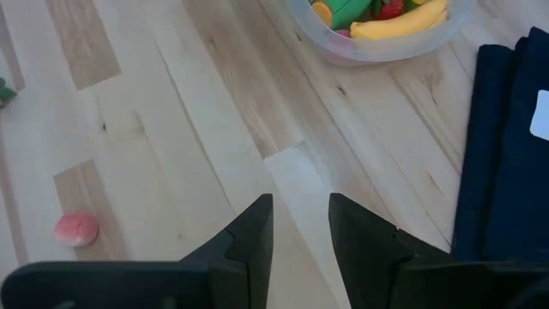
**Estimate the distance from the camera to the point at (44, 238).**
~9.3 inches

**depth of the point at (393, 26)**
~10.0 inches

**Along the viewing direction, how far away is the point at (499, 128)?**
~10.4 inches

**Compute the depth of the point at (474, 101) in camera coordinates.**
~10.9 inches

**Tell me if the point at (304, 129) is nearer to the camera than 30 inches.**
Yes

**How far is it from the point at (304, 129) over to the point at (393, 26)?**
~4.9 inches

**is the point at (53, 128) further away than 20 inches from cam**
No

